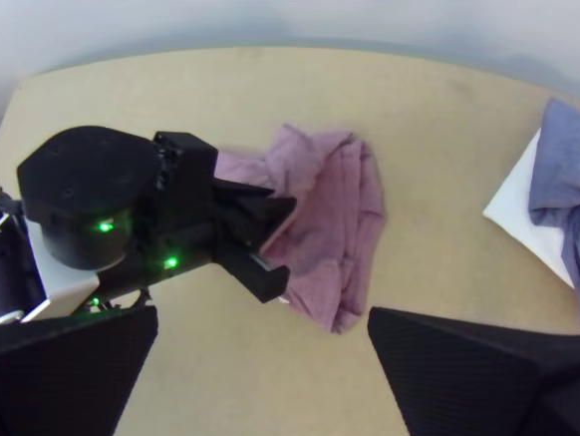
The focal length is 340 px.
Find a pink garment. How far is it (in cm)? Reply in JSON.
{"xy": [316, 167], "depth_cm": 37.8}
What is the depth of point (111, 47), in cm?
52.1
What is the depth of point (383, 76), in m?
0.41
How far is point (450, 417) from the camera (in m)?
0.06
